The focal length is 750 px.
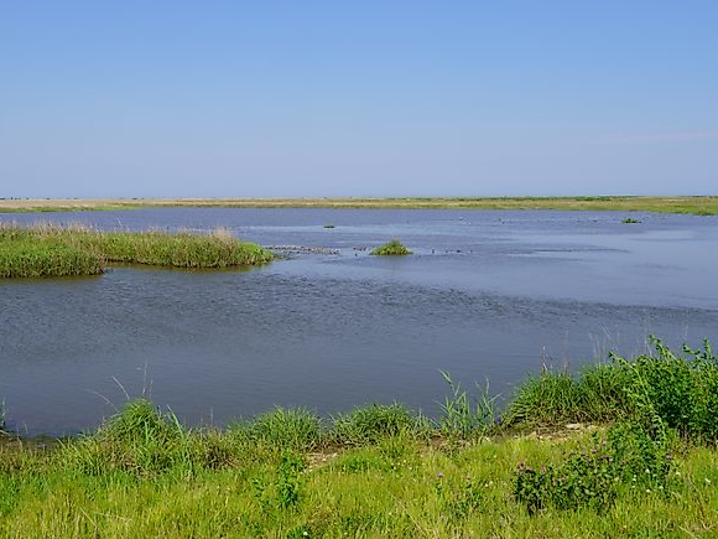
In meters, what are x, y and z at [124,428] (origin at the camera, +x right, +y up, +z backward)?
(-2.59, -1.75, -8.21)

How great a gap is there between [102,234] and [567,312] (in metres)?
21.4

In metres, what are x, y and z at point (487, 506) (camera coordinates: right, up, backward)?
(0.95, -1.76, -5.70)

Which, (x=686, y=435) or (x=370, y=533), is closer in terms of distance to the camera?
(x=370, y=533)

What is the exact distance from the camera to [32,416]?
33.3 feet

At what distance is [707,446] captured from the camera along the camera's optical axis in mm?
7413

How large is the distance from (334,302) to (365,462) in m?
14.0

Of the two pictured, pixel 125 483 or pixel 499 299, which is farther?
pixel 499 299

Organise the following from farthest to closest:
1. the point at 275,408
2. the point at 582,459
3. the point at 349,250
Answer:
the point at 349,250 → the point at 275,408 → the point at 582,459

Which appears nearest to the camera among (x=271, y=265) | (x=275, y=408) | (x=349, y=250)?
(x=275, y=408)

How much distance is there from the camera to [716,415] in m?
7.67

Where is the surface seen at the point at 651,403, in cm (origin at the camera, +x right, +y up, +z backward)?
(295, -135, -780)

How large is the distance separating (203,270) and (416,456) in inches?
903

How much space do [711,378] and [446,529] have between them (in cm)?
433

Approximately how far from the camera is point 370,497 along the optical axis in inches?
238

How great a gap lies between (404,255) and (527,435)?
1067 inches

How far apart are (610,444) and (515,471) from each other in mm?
845

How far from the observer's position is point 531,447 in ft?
25.1

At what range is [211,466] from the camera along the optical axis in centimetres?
749

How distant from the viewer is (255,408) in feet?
35.2

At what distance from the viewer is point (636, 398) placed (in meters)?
7.71

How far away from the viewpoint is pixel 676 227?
61559 millimetres

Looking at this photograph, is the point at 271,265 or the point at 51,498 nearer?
the point at 51,498
